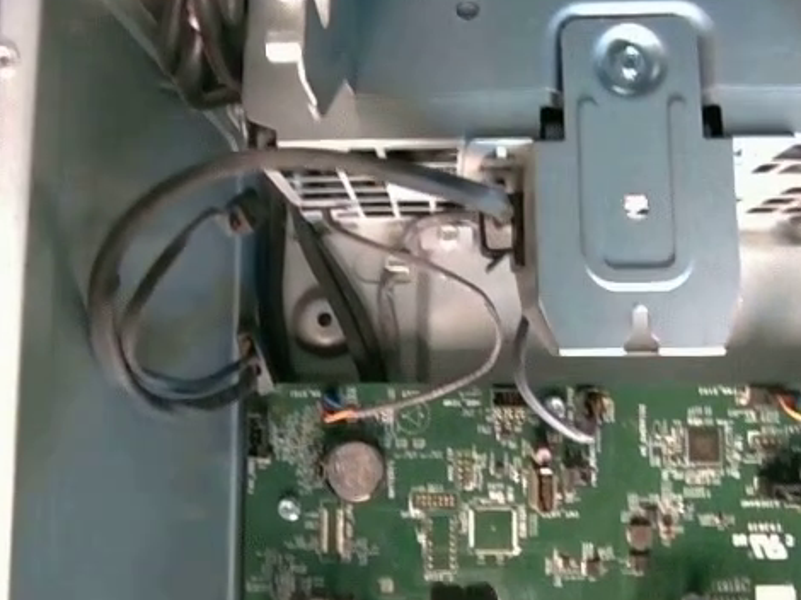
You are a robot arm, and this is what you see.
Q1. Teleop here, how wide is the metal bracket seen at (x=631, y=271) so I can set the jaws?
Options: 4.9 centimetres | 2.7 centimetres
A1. 4.9 centimetres

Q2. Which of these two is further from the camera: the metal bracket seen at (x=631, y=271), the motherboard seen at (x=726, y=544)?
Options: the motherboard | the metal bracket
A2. the motherboard

